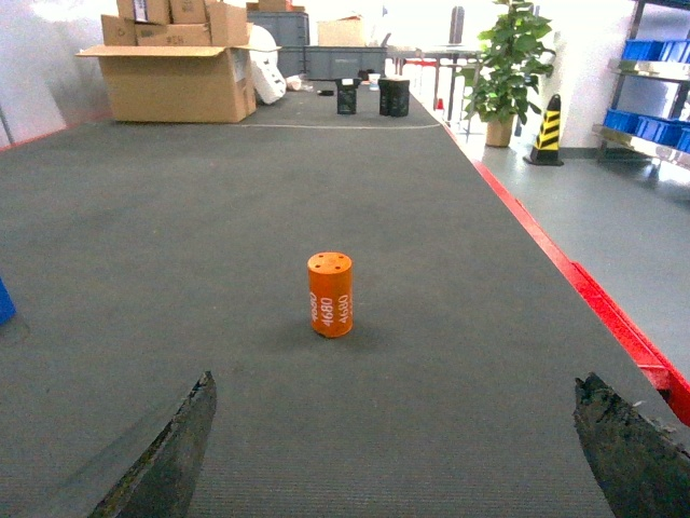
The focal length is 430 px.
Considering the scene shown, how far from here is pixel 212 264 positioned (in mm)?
596

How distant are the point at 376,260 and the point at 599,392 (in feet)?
1.711

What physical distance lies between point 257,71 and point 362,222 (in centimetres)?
142.5

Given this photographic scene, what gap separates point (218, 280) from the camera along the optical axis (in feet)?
1.832

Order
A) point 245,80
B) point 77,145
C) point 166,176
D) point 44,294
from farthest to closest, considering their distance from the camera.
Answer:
point 245,80 > point 77,145 > point 166,176 > point 44,294

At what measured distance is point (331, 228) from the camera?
715 mm

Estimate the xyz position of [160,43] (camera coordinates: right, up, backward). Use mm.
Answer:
(-647, 761, -1445)

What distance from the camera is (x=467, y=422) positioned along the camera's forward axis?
13.94 inches

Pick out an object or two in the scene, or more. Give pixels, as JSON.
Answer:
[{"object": "shelf", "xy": [632, 137]}]

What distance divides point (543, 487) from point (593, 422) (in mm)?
261

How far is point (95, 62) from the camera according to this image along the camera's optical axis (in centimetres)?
163.2

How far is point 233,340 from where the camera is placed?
1.471 ft

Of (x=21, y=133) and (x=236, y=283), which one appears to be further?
(x=21, y=133)

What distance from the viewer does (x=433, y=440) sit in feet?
1.114

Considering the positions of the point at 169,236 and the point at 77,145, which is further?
the point at 77,145

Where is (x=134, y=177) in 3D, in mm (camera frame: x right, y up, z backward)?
(-486, 204, -959)

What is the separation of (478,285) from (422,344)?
0.152 metres

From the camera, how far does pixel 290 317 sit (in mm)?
483
